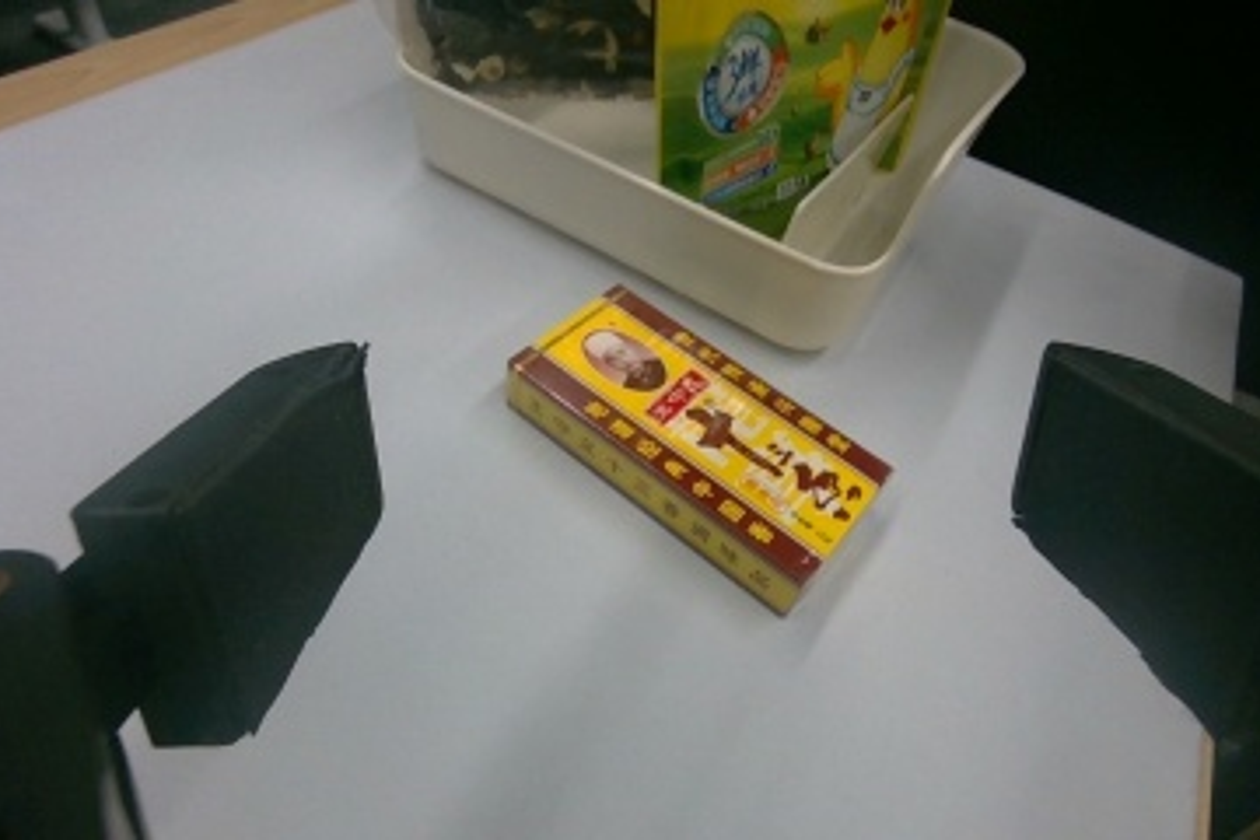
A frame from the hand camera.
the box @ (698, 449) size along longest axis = 12.1 centimeters.
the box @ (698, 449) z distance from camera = 24.3 centimeters.
